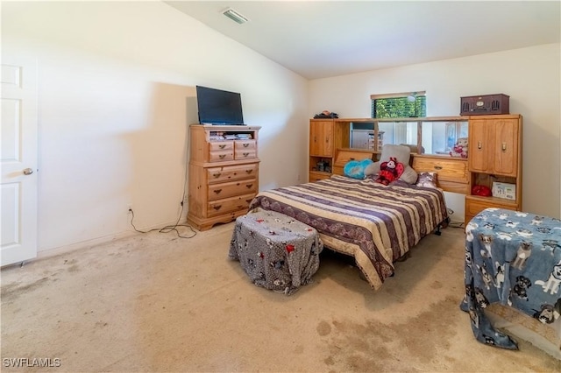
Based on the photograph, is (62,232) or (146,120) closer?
(62,232)

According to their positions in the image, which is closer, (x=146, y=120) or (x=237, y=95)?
(x=146, y=120)

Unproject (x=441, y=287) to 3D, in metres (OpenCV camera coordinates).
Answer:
(1.38, 0.87, 2.43)

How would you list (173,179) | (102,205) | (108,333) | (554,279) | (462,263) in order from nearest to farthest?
(554,279) → (108,333) → (462,263) → (102,205) → (173,179)

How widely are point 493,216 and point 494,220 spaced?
102 millimetres

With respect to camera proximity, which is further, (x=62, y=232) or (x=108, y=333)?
(x=62, y=232)

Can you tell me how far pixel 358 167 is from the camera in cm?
444

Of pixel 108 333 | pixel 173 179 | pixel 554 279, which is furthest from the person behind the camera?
pixel 173 179

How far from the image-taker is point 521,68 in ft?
11.4

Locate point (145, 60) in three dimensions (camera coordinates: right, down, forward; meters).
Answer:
(-1.72, -1.60, 3.60)

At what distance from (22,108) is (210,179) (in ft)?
6.57

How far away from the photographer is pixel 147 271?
2.69m

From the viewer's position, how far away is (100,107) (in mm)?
3264

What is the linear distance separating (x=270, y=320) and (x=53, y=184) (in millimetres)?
2744

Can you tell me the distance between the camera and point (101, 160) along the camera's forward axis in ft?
10.9

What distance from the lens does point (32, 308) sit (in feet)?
6.95

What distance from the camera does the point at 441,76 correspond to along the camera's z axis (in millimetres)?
4098

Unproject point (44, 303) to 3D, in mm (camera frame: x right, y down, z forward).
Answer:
(-1831, 907, 2186)

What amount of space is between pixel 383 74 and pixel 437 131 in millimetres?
1337

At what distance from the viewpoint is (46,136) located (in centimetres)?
293

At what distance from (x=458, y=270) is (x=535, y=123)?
220 centimetres

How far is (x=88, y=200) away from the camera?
328 centimetres

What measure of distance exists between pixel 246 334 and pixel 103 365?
32.4 inches
